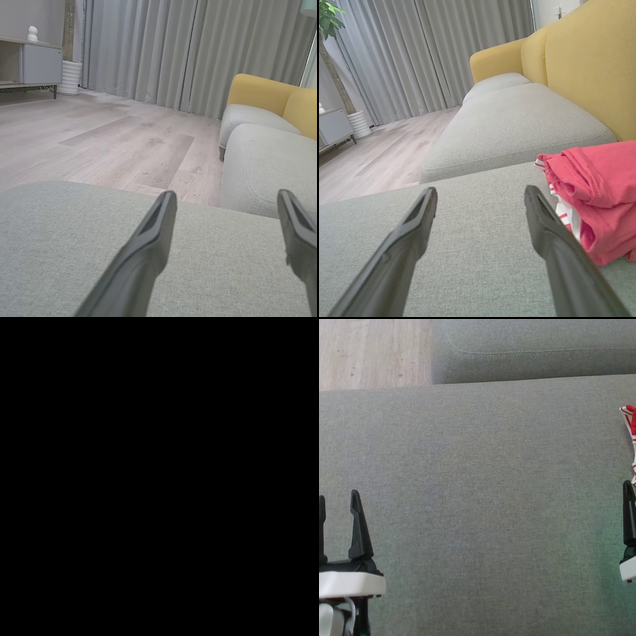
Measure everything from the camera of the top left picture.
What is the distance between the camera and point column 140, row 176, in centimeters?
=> ~141.1 cm.
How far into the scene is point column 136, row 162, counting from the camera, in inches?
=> ~62.9 in.
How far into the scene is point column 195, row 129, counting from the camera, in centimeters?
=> ~272.8 cm.
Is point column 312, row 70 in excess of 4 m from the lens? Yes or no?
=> No.
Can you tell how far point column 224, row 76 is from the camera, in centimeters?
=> ~345.4 cm.
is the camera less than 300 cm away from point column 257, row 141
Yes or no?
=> Yes.
